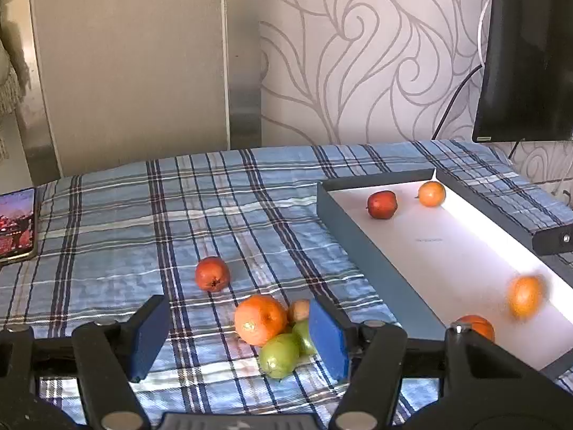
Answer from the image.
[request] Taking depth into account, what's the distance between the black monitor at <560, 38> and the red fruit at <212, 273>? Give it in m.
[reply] Close to 0.909m.
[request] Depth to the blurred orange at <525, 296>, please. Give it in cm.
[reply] Roughly 27.5cm.
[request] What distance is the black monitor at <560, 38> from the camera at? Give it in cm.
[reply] The camera is 60.8cm from the black monitor at <560, 38>.
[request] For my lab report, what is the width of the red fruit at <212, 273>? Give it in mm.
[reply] I'd put it at 30mm.
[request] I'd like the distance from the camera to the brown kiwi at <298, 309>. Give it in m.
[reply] Maybe 0.300m.
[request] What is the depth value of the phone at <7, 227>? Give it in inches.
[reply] Roughly 16.8in from the viewpoint.
